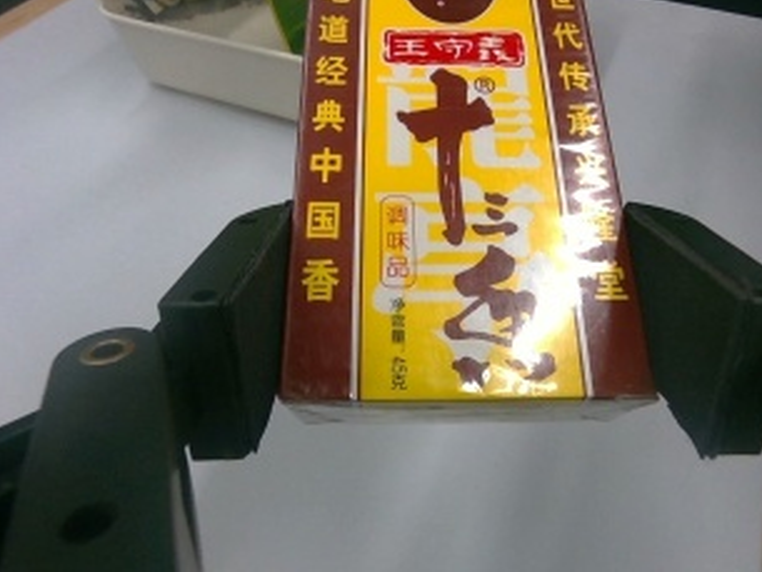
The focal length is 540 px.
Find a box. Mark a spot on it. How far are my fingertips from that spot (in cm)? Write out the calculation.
Where the fingertips would meet: at (448, 249), depth ≈ 10.8 cm
Box: at (463, 315), depth ≈ 8.0 cm
Ahead = object depth − fingertip depth = 8.0 − 10.8 = -2.8 cm
Right of the fingertips ≈ 0.1 cm
Down from the fingertips ≈ 1.1 cm
Straight-line distance = √(ahead² + right² + down²) = √((-2.8)² + 0.1² + 1.1²) = 3.0 cm
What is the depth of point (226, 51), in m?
0.27
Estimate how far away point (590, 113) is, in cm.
9.6
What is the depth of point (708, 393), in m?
0.07
